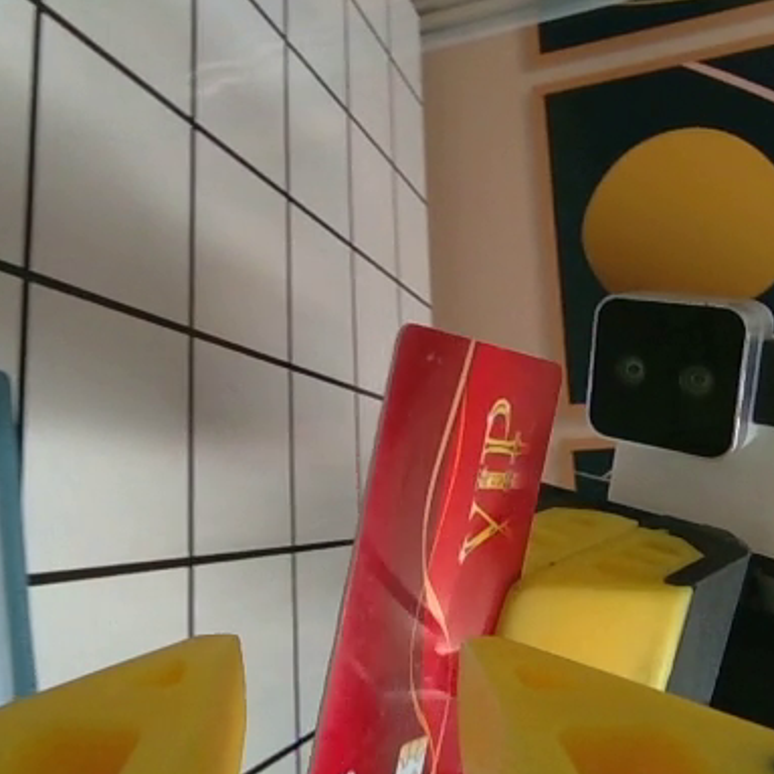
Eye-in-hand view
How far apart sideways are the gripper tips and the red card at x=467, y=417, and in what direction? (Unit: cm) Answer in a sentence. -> Compared with the fingertips, the red card at x=467, y=417 sits off to the side by 1.9 cm to the right.
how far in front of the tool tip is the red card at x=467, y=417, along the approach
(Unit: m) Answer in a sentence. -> Depth-wise, along the approach, the red card at x=467, y=417 lies in front of the fingers by 0.046 m.
